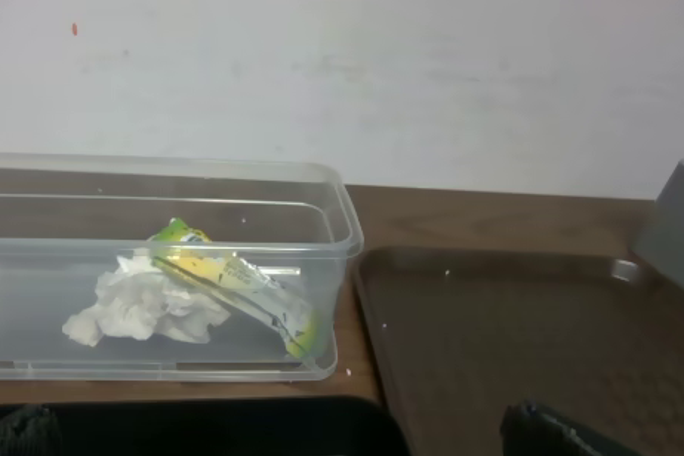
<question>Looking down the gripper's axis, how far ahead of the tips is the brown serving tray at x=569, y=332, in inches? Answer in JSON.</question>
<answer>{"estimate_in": 9.8}</answer>
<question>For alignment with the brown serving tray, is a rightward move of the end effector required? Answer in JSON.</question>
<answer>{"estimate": true}</answer>
